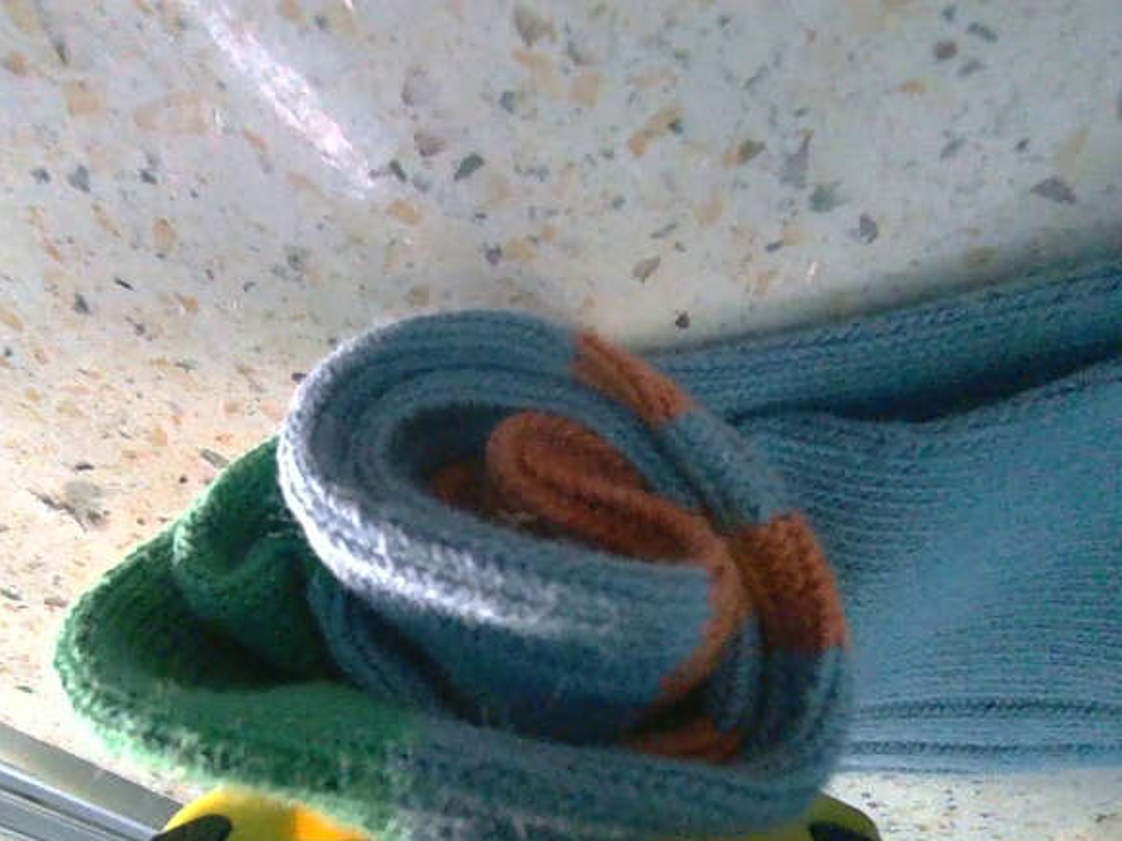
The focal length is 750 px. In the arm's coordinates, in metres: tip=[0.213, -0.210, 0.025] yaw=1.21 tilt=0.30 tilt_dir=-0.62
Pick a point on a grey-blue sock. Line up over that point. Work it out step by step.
Grey-blue sock: at (545, 578)
Spot straight below the gripper: (528, 596)
Offset right in the picture: about 0.004 m
Offset up in the picture: about 0.039 m
Picture right, in the arm's axes = (cos(yaw), sin(yaw)) = (cos(1.21), sin(1.21)) = (0.353, 0.936)
Picture up, in the arm's axes = (-sin(yaw), cos(yaw)) = (-0.936, 0.353)
Move = offset right * picture right + offset up * picture up = 0.004 * (0.353, 0.936) + 0.039 * (-0.936, 0.353) = (-0.035, 0.018) m
New position = tip + move = (0.213, -0.210) + (-0.035, 0.018) = (0.178, -0.192) m
Length of the move = sqrt((-0.035)^2 + 0.018^2) = 0.039 m
Lined up already (within 0.02 m)? 0.039 >= 0.02, so no
